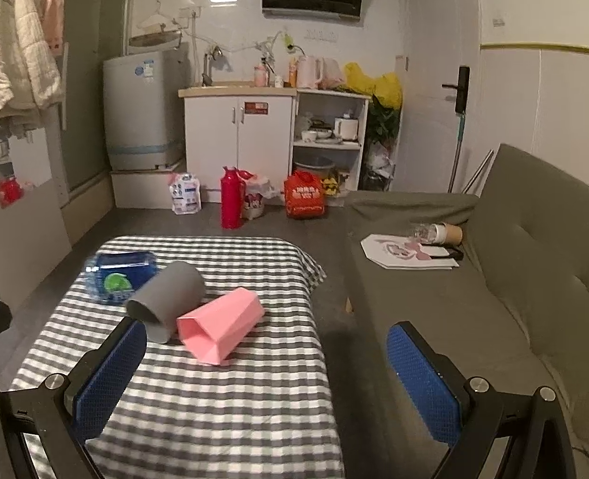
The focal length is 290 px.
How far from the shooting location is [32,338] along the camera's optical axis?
73.7cm

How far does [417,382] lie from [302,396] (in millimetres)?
239

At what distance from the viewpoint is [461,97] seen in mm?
1125

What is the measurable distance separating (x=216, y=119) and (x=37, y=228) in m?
1.25

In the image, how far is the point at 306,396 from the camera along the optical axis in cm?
28.5

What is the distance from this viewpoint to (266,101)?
5.423ft

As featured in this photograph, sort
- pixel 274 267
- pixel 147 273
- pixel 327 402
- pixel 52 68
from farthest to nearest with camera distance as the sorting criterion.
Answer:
pixel 52 68
pixel 274 267
pixel 147 273
pixel 327 402

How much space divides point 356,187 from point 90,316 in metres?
1.95

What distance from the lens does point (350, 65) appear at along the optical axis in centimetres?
184.0

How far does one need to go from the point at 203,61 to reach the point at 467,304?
218.4 cm

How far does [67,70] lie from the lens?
104.1 cm

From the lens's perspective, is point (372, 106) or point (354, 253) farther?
point (372, 106)

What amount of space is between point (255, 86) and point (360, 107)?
2.395 feet

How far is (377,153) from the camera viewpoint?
6.813 ft

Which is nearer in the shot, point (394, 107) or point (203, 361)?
point (203, 361)

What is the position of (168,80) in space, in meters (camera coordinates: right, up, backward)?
(-0.778, 1.009, -1.506)

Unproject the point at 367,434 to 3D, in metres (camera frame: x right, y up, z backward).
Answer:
(0.211, -0.530, -0.646)

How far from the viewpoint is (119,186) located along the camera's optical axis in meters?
1.73

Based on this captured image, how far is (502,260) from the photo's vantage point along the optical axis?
2.536ft

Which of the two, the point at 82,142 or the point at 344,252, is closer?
the point at 344,252

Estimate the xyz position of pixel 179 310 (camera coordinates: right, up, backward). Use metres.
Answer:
(-0.139, -0.087, -0.324)

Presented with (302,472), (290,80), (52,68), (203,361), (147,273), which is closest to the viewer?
(302,472)

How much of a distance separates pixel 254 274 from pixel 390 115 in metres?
1.81
